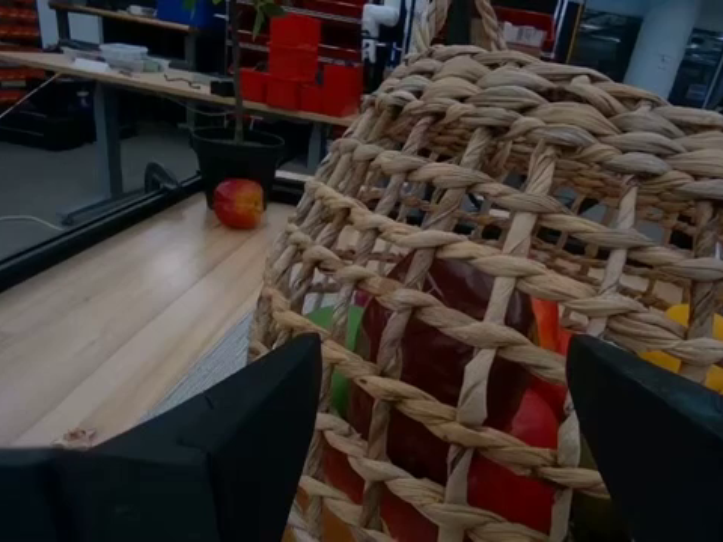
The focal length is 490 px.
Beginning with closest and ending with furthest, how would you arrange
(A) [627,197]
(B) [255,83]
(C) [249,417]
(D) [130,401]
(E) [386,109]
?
(C) [249,417], (A) [627,197], (E) [386,109], (D) [130,401], (B) [255,83]

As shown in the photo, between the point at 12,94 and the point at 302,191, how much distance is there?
3.771 m

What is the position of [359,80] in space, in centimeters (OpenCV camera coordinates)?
(-0.5, -82.7, 213.3)

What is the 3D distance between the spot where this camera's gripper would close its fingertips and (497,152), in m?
0.089

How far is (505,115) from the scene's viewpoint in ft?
0.504

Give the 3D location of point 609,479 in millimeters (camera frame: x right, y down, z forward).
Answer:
(46, 38, 85)

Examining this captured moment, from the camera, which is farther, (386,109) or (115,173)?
(115,173)

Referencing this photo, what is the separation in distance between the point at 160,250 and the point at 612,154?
0.518 meters

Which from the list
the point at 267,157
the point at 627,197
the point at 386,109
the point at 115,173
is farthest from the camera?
the point at 115,173

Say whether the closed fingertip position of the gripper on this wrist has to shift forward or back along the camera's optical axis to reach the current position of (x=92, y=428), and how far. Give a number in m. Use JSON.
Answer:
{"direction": "forward", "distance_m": 0.219}

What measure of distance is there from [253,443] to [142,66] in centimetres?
311.5

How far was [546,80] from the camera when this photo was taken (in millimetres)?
156

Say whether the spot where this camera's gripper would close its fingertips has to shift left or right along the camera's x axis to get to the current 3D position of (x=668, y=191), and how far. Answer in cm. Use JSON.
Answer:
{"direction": "right", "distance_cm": 7.2}

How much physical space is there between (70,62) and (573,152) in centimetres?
304.7

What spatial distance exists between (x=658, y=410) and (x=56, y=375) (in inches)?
15.66

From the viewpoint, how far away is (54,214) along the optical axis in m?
2.804

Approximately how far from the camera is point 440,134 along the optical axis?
0.178 metres

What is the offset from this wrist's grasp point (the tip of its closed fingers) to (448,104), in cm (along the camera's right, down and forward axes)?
(0.9, -7.8, 6.0)

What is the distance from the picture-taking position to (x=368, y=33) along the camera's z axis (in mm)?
2344

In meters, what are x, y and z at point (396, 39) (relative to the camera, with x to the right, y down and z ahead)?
(0.171, -1.094, 2.306)

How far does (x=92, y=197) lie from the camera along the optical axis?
3103 millimetres

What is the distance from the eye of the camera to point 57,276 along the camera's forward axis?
0.492m

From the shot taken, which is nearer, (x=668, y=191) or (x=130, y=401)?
(x=668, y=191)

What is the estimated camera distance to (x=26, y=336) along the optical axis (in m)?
0.402

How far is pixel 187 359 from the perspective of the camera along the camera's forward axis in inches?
15.65

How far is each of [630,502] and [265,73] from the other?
7.555 feet
